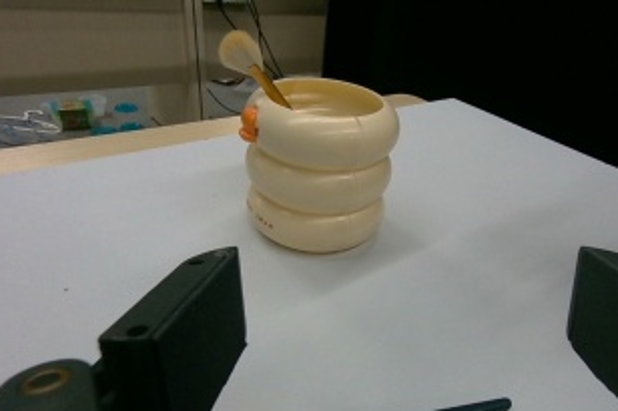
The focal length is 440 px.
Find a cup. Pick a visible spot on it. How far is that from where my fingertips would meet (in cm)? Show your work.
Where the fingertips would meet: at (410, 269), depth ≈ 11.4 cm
Cup: at (324, 141), depth ≈ 25.4 cm
Ahead = object depth − fingertip depth = 25.4 − 11.4 = 14.0 cm
Right of the fingertips ≈ -3.8 cm
Down from the fingertips ≈ -6.6 cm
Total distance = √(ahead² + right² + down²) = √(14.0² + (-3.8)² + (-6.6)²) = 15.9 cm
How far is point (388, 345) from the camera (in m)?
0.250
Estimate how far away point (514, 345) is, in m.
0.264
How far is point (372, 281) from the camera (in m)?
0.294
